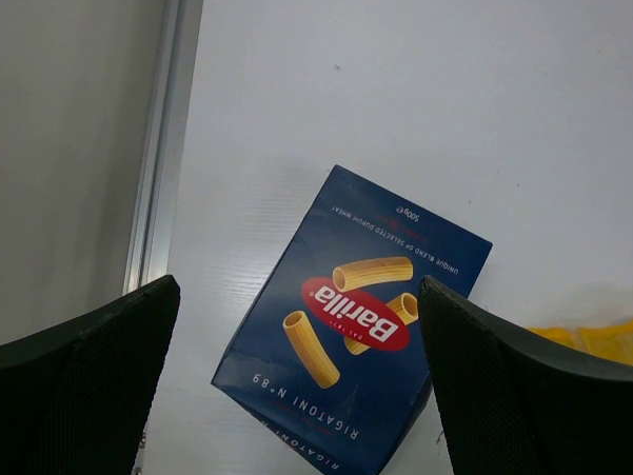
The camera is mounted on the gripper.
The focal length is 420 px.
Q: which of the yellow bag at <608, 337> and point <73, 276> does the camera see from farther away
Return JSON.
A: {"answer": "point <73, 276>"}
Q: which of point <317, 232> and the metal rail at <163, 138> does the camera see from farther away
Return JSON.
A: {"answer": "metal rail at <163, 138>"}
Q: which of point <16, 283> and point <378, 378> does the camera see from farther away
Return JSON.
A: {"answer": "point <16, 283>"}
